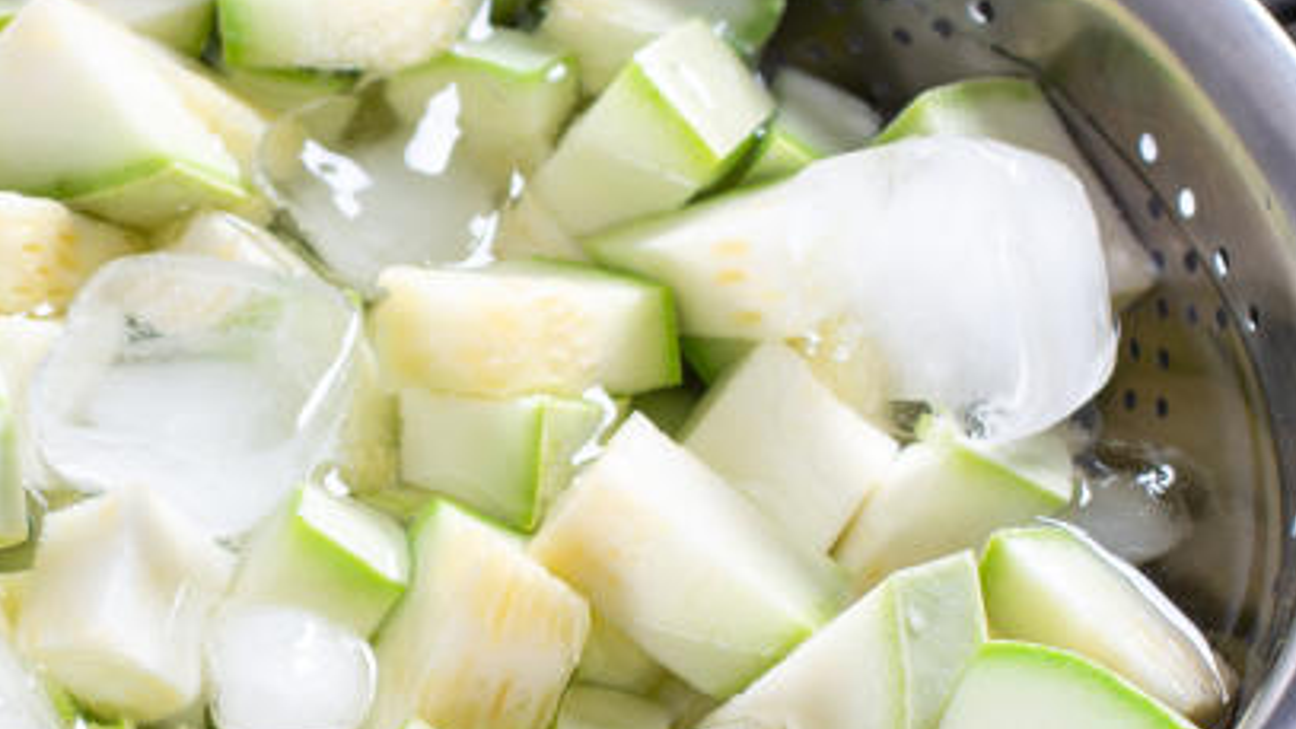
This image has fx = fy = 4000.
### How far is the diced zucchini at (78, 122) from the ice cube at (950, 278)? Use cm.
10.7 cm

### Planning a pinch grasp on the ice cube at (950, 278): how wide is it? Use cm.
3.2 cm

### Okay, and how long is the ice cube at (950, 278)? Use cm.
4.6 cm

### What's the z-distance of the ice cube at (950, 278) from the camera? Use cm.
47.4 cm

